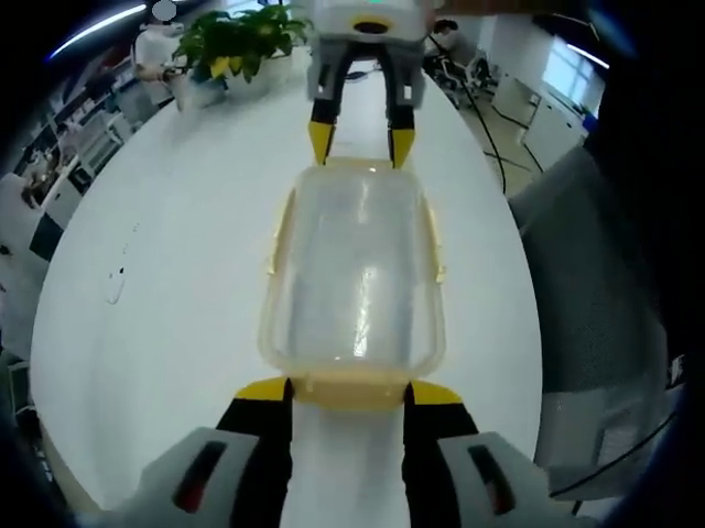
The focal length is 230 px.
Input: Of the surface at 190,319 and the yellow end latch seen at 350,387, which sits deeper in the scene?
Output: surface at 190,319
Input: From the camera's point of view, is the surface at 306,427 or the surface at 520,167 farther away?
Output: surface at 520,167
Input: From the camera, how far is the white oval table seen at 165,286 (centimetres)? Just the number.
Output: 22.3
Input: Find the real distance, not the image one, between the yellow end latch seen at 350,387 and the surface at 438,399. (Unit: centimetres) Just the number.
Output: 4.6
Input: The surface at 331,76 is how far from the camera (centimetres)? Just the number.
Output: 14.1
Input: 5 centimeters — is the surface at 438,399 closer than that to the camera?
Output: No.
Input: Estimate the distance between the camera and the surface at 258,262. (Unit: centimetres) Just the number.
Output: 23.9
